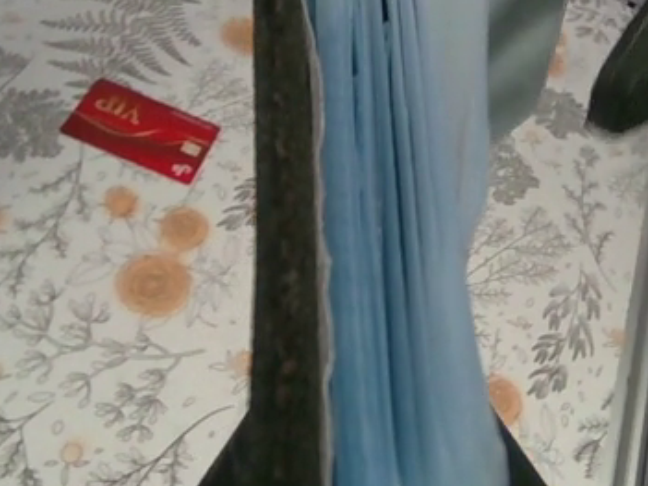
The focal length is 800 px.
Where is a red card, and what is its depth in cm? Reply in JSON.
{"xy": [119, 121], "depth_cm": 49.6}
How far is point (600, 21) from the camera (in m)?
0.74
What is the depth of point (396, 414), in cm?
6.3
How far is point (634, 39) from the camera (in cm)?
12.0
